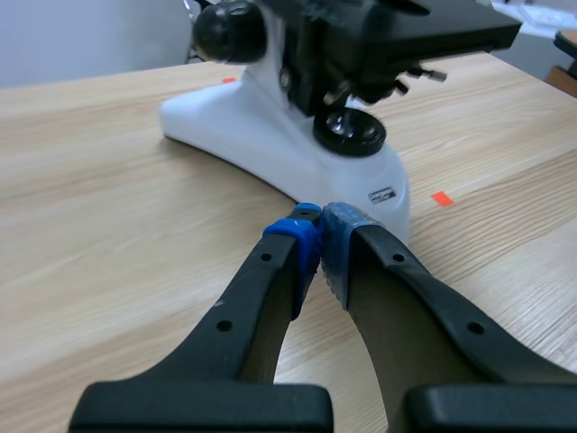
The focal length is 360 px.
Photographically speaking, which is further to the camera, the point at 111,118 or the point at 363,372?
the point at 111,118

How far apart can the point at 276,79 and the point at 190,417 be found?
1.084ft

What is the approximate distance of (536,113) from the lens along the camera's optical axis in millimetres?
549

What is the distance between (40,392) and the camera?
0.725 ft

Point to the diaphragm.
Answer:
(348, 86)

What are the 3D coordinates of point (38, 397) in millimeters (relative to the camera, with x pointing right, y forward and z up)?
(-158, 219, -109)

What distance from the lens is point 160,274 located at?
0.287m

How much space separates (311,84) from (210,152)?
0.492 ft

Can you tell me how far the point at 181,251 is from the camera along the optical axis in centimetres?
30.5

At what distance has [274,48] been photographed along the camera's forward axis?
31.6cm

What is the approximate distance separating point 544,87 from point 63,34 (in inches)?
53.19

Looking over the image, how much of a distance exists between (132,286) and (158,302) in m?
0.027

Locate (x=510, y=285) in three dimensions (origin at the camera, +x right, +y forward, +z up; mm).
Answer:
(197, 317, -56)

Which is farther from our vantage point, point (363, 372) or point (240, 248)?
point (240, 248)

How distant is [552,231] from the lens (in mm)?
371

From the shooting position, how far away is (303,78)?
0.304 metres

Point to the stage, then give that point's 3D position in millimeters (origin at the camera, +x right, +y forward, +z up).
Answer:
[434, 27], at (84, 207, 115)

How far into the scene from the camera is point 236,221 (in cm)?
33.4

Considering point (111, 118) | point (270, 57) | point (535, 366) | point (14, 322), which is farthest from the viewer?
point (111, 118)
